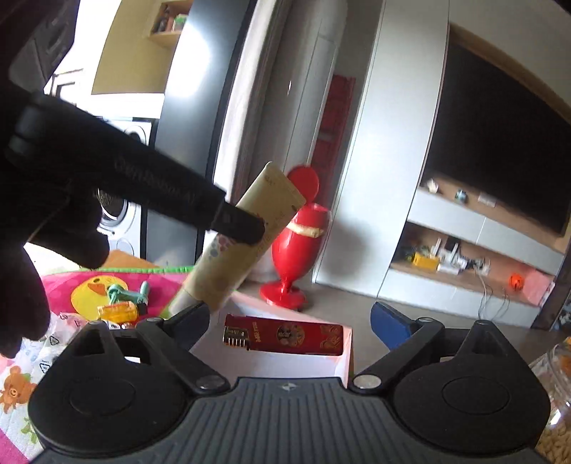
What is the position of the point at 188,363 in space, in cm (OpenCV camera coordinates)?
(-2.8, 3.3, 6.3)

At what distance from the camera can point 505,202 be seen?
1464mm

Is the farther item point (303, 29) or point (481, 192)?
point (481, 192)

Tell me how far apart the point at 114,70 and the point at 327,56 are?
4.444 feet

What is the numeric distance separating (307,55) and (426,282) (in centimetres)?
161.4

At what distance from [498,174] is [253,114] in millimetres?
1649

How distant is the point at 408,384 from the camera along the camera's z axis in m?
0.052

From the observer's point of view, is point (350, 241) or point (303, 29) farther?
point (350, 241)

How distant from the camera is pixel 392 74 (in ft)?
4.133

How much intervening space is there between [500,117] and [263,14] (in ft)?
5.379

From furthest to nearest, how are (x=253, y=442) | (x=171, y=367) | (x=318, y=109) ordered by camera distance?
(x=318, y=109)
(x=171, y=367)
(x=253, y=442)

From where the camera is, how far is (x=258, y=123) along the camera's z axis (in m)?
1.281

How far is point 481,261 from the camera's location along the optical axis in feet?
6.104

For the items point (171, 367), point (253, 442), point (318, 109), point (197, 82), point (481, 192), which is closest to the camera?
point (253, 442)

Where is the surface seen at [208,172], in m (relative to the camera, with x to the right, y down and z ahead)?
(-0.377, -0.317, 1.171)

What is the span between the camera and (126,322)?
0.323 meters

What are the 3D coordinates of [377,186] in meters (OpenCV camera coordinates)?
(0.523, -0.328, 1.519)

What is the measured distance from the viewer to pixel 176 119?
1087 millimetres

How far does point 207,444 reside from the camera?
0.037 meters

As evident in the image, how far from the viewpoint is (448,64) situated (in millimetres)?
1201

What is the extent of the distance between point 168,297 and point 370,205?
1.374 meters

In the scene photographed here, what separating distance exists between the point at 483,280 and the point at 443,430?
239.3cm
